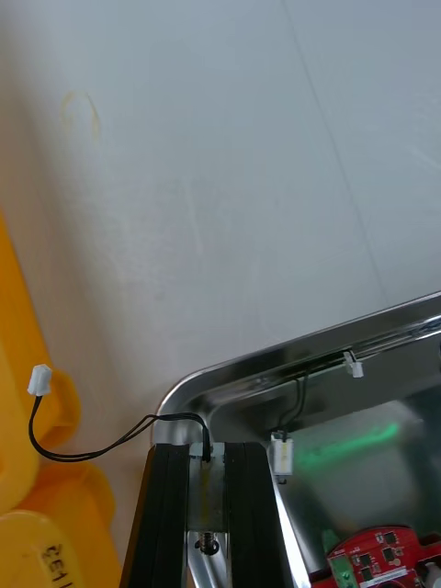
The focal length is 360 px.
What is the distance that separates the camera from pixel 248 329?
22.2 centimetres

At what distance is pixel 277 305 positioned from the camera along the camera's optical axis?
0.222m

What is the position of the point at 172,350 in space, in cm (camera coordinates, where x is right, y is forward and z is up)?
(-2.4, 22.4, -4.1)

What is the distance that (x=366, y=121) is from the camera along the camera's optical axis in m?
0.222

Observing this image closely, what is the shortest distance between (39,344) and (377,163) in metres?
0.232

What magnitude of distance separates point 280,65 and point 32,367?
229mm

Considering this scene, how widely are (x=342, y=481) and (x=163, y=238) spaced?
0.184 metres

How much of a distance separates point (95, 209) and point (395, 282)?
19.2cm

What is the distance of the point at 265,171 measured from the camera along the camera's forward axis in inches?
8.80

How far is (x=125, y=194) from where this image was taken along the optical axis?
0.227 metres

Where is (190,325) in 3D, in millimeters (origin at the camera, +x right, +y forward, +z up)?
(-13, 224, -25)

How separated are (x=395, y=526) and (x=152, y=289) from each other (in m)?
0.204

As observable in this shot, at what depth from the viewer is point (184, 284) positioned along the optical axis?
22.5 centimetres

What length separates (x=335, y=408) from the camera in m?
0.217

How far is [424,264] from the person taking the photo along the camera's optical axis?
21.9 centimetres

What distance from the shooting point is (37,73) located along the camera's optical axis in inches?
9.05

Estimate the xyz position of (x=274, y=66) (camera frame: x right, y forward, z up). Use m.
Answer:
(0.039, 0.224, 0.137)

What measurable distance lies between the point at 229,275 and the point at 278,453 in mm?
108
